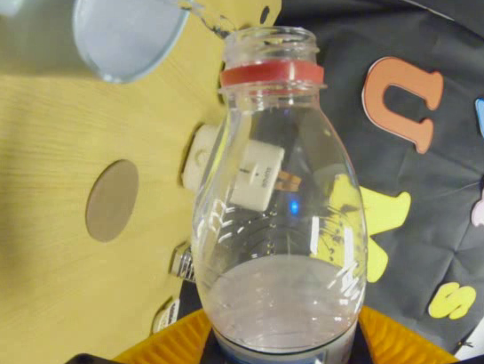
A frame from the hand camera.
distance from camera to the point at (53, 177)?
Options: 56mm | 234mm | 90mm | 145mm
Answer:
234mm
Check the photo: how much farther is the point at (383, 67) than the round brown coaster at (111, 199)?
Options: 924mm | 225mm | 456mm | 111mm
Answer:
456mm
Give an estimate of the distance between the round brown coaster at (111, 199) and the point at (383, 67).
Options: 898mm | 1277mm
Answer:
898mm
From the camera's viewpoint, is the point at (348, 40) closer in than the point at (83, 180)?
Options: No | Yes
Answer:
No
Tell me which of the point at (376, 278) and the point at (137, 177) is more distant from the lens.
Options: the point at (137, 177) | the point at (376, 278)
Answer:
the point at (376, 278)
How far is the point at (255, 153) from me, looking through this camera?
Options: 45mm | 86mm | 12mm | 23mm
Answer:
86mm
